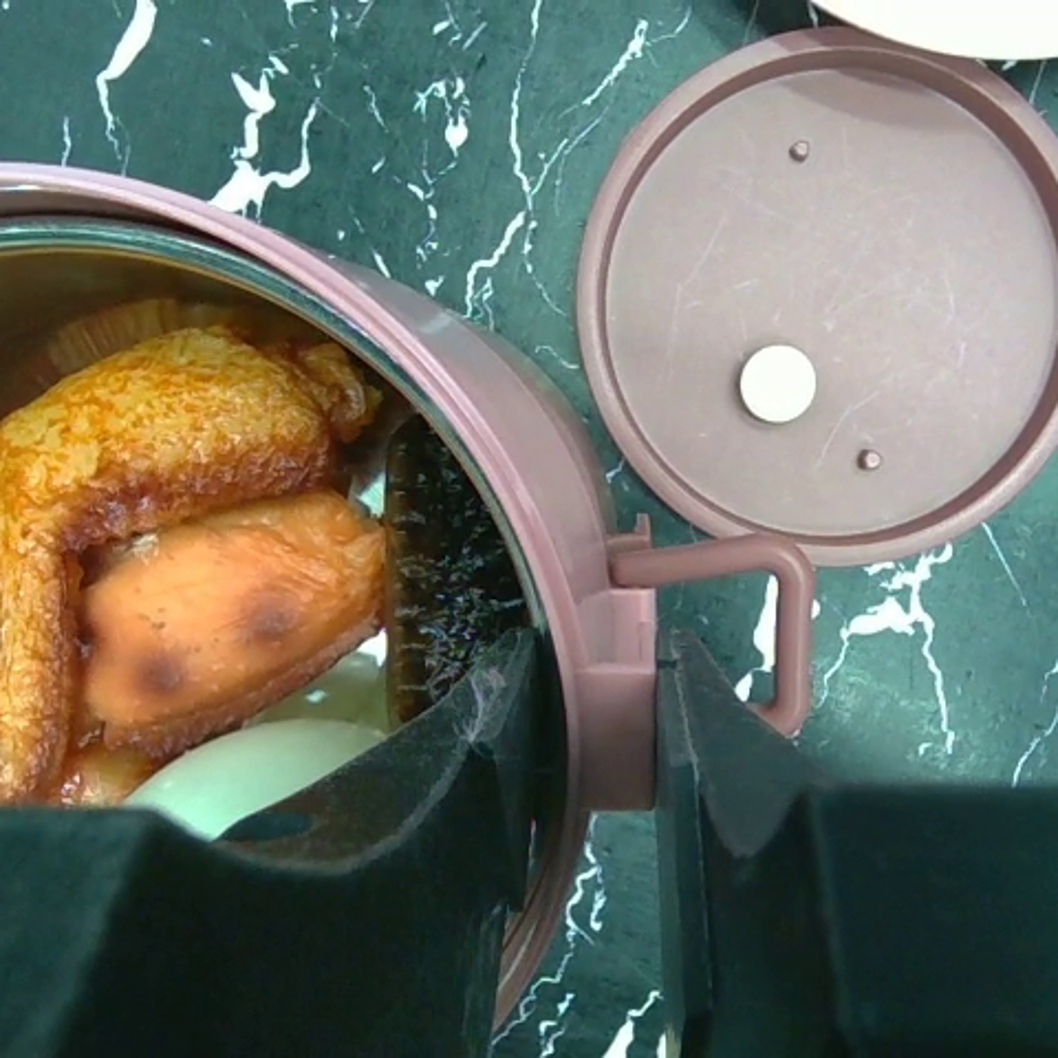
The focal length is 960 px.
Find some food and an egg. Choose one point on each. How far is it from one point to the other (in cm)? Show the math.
Food: at (184, 552), depth ≈ 16.1 cm
Egg: at (261, 772), depth ≈ 15.9 cm
Difference across the image ≈ 3.9 cm
Depth difference = 16.1 - 15.9 = 0.2 cm
Distance = sqrt(difference across the image^2 + depth difference^2) = sqrt(3.9^2 + 0.2^2) = 3.9 cm
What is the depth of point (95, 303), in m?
0.154
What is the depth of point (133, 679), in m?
0.162
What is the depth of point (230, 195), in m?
0.270
